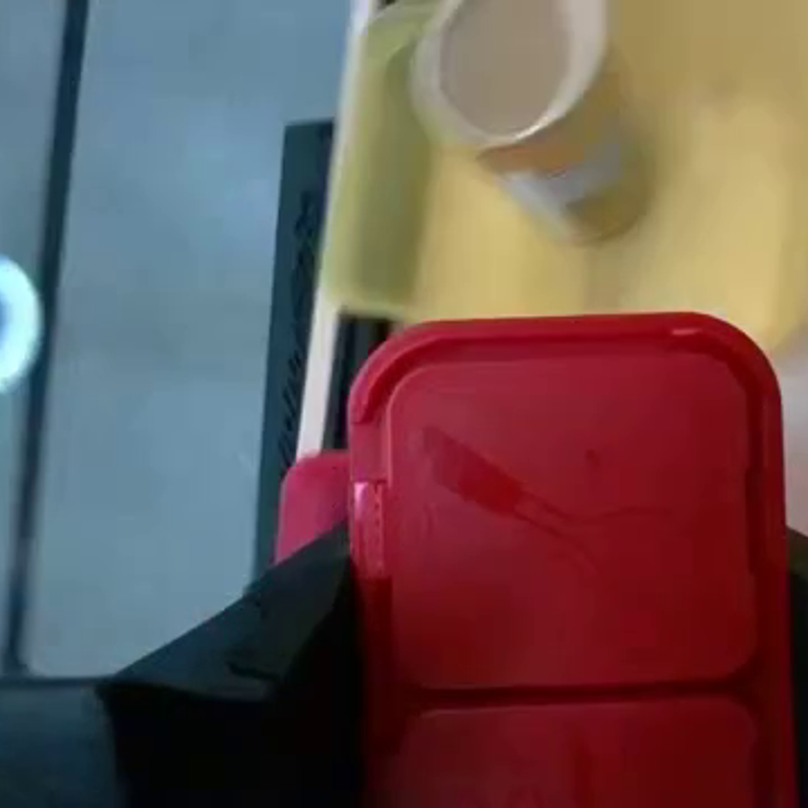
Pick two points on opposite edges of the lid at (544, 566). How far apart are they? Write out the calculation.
Physical size ≈ 4.6 cm
Edges: (358, 573), (784, 557)
Size in the image = √((784 - 358)² + (573 - 557)²) = 426 px
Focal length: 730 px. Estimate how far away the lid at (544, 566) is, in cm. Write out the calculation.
Distance = focal length · physical size / size in the image = 730 · 4.6 / 426 = 7.9 cm
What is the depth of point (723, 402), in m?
0.079
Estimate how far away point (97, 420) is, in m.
1.567
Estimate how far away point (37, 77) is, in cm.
168.6
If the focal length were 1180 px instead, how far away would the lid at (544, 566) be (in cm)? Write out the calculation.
Distance = focal length · physical size / size in the image = 1180 · 4.6 / 426 = 12.7 cm
